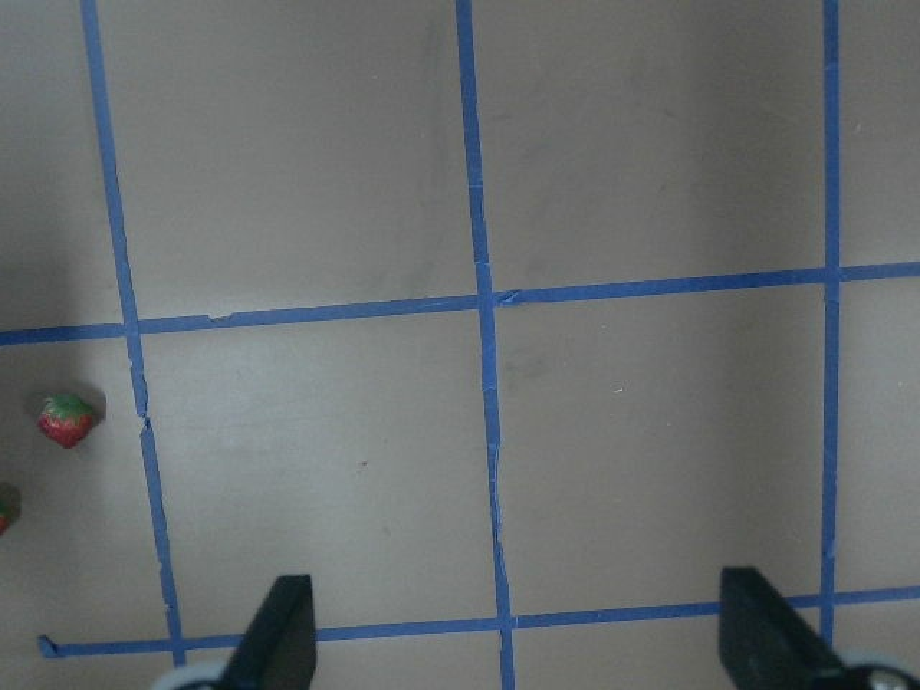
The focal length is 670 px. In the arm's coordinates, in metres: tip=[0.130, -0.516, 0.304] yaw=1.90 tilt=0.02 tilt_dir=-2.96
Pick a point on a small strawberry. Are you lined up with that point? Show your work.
Small strawberry: pixel (65, 420)
Where the gripper would land: (482, 393)
Offset right in the picture ≈ -0.277 m
Offset up in the picture ≈ -0.006 m
Picture right, in the arm's axes = (cos(yaw), sin(yaw)) = (cos(1.90), sin(1.90)) = (-0.323, 0.946)
Picture up, in the arm's axes = (-sin(yaw), cos(yaw)) = (-0.946, -0.323)
Move = offset right × picture right + offset up × picture up = -0.277 × (-0.323, 0.946) + (-0.006) × (-0.946, -0.323) = (0.095, -0.260) m
Goal = tip + move = (0.130, -0.516) + (0.095, -0.260) = (0.225, -0.776) m
Length of the move = √(0.095² + (-0.260)²) = 0.277 m
Lined up (within 0.02 m)? 0.277 ≥ 0.02, so no
